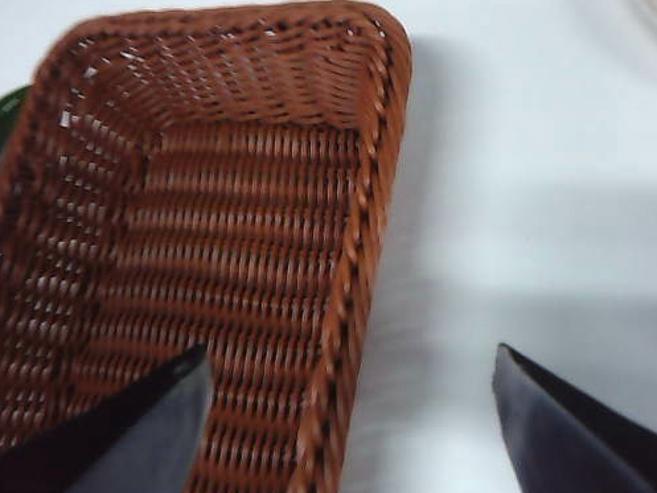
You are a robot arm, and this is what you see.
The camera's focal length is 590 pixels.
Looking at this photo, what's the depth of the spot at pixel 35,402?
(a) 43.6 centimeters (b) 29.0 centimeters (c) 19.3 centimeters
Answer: b
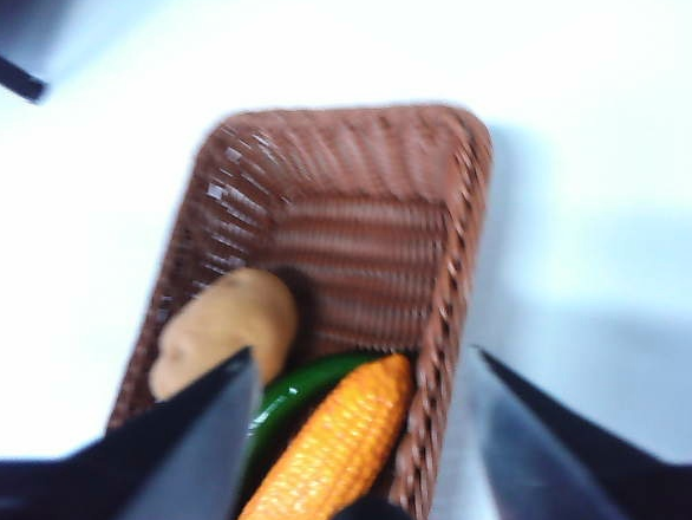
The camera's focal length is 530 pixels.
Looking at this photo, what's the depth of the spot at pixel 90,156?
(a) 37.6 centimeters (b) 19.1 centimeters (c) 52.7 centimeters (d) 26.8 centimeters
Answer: c
